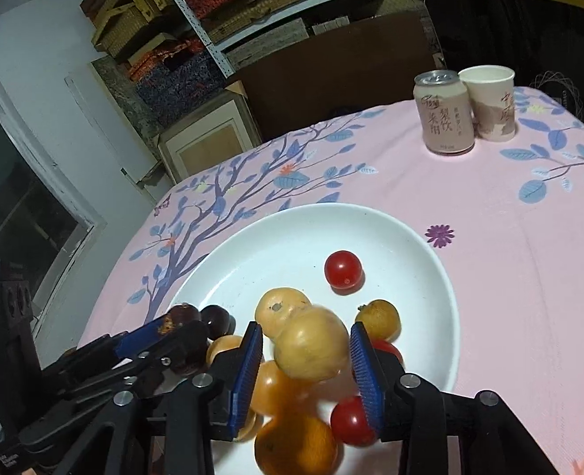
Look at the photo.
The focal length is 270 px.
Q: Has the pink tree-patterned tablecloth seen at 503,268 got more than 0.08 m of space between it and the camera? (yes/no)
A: Yes.
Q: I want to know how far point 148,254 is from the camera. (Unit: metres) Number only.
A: 0.45
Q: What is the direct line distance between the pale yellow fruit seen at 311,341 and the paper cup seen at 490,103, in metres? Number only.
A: 0.31
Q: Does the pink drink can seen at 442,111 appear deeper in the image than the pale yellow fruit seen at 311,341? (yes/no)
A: Yes.
